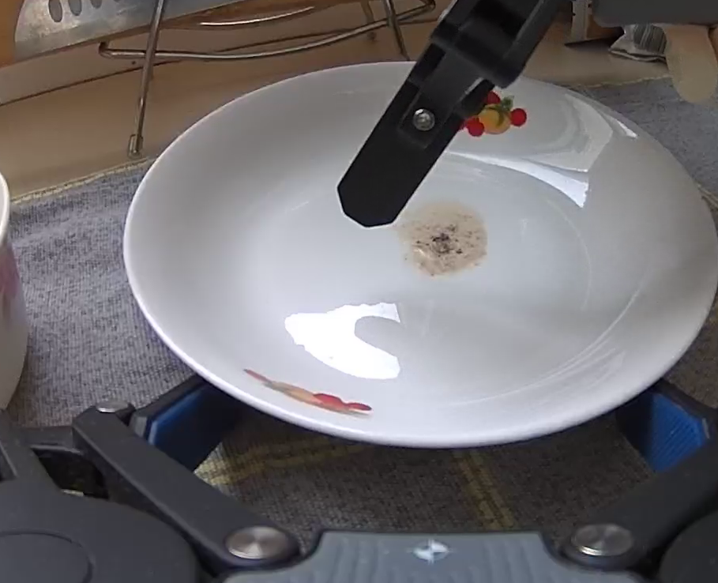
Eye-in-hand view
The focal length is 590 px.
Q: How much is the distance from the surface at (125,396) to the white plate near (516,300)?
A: About 12 centimeters.
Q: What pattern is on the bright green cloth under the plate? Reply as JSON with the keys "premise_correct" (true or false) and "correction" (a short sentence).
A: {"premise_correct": false, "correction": "The cloth under the plate is mostly grey with some yellow lines, not bright green."}
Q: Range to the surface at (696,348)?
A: About 16 centimeters.
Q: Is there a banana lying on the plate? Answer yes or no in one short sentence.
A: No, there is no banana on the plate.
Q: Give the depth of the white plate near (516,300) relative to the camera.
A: About 17 centimeters.
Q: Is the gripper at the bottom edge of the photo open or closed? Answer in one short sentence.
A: The gripper is open.
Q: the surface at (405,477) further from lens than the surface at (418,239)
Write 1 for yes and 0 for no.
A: 0
